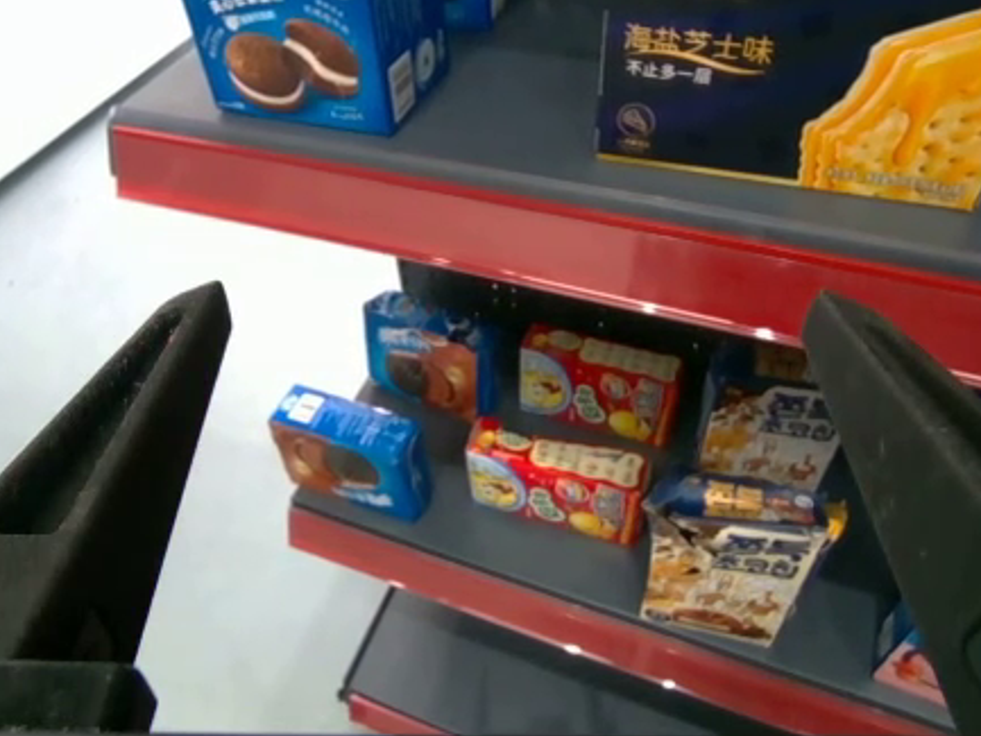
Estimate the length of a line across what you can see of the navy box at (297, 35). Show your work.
True span ≈ 12.3 cm
Edge pixels: (193, 35), (442, 35)
Apparent span = 442 - 193 = 249 px
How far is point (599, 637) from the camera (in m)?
0.606
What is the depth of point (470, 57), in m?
0.413
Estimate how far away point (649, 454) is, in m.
0.673
